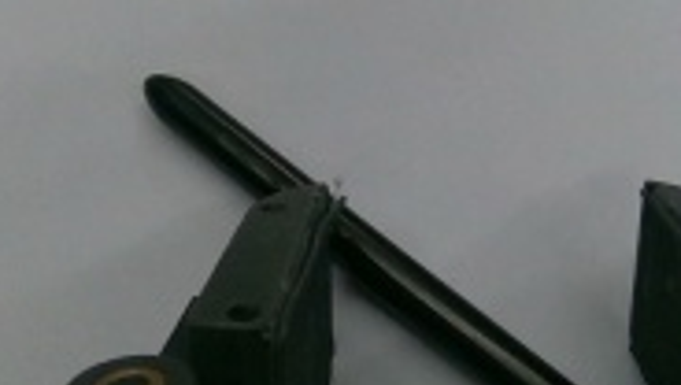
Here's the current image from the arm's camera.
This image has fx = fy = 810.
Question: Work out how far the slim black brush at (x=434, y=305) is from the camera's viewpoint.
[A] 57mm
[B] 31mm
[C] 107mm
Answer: [C]

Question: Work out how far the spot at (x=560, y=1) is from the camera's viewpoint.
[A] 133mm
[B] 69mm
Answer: [A]

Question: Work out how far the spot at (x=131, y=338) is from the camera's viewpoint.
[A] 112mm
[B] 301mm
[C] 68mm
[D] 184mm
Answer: [A]

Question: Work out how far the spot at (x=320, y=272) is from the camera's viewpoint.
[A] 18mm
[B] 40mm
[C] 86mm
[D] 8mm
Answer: [C]

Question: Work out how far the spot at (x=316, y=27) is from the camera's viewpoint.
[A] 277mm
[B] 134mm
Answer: [B]

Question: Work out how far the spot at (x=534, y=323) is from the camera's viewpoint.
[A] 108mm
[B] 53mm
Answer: [A]

